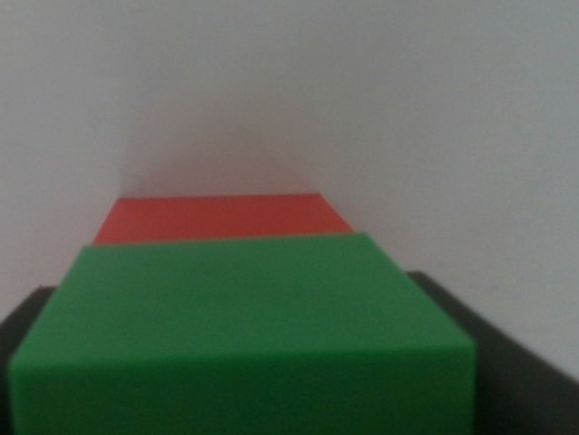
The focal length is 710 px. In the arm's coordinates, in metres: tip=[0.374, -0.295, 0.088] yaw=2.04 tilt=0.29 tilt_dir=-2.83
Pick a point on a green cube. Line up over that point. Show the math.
Green cube: at (253, 335)
Where the gripper would land: (246, 326)
Error right in the image ~ -0.001 m
Error up in the image ~ 0.009 m
Image right, in the arm's axes = (cos(yaw), sin(yaw)) = (cos(2.04), sin(2.04)) = (-0.452, 0.892)
Image up, in the arm's axes = (-sin(yaw), cos(yaw)) = (-0.892, -0.452)
Move = error right * image right + error up * image up = -0.001 * (-0.452, 0.892) + 0.009 * (-0.892, -0.452) = (-0.008, -0.005) m
New position = tip + move = (0.374, -0.295) + (-0.008, -0.005) = (0.366, -0.300) m
Length of the move = sqrt((-0.008)**2 + (-0.005)**2) = 0.009 m
Lined up before moving (within 0.02 m)? 0.009 < 0.02, so yes
